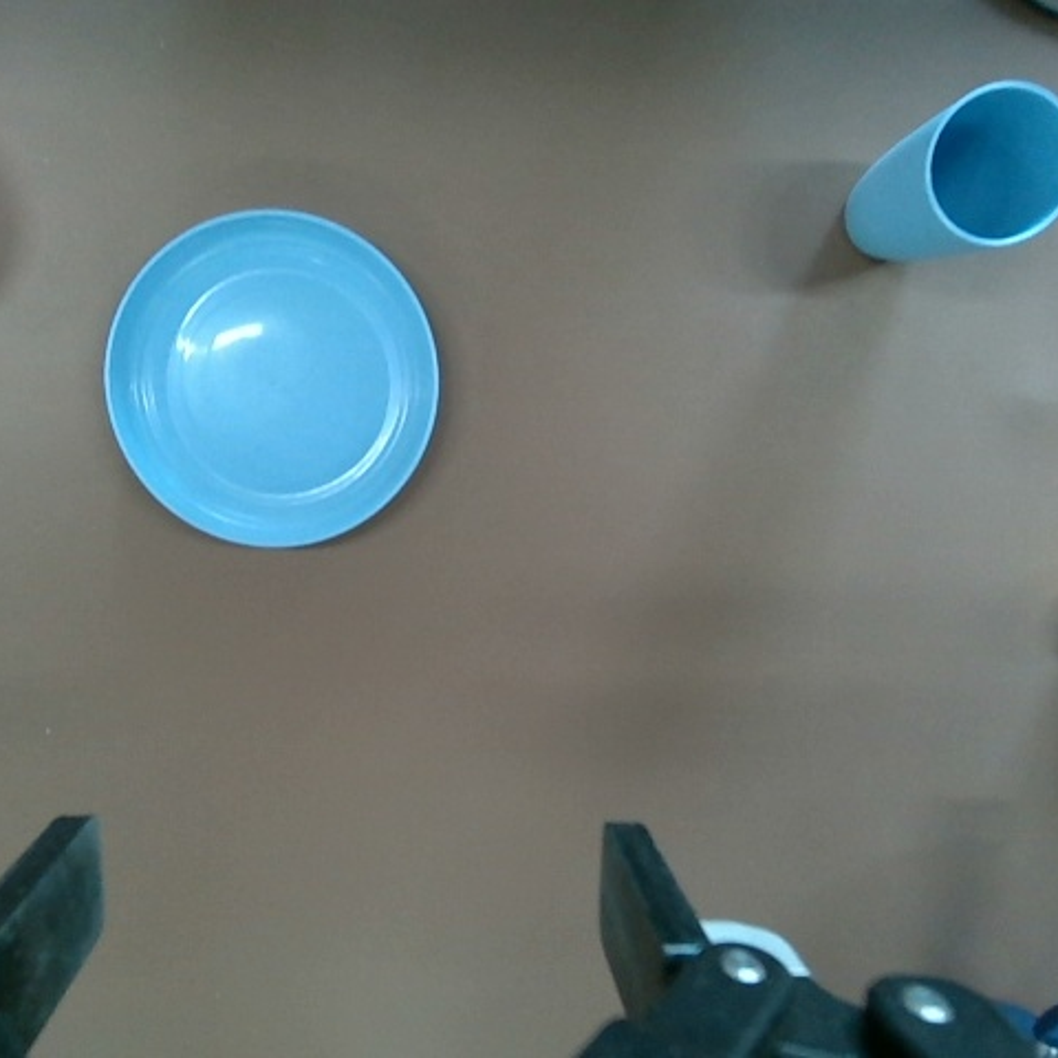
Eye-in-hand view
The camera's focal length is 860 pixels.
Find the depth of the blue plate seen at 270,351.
Estimated at 0.526 metres.
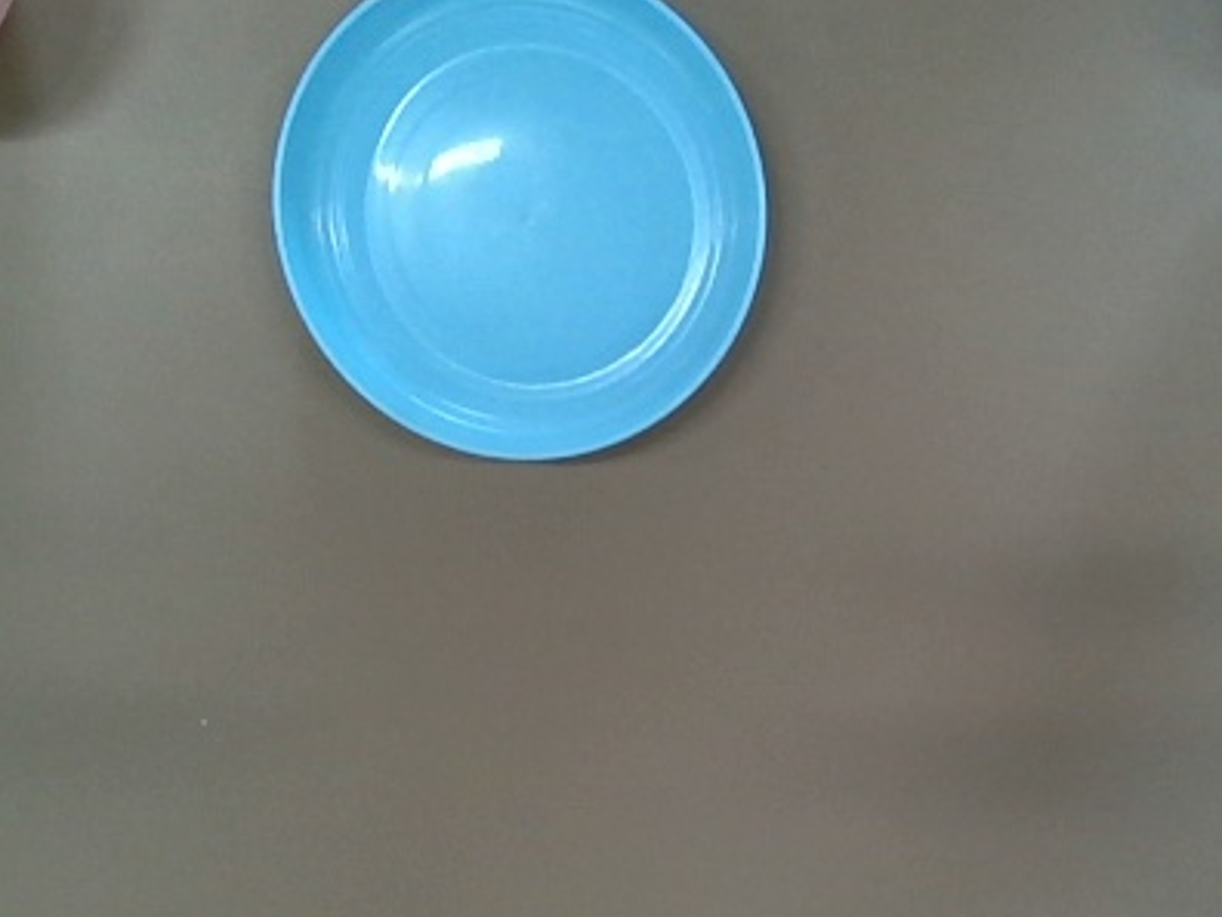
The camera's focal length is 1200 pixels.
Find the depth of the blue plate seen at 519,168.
Estimated at 0.497 metres.
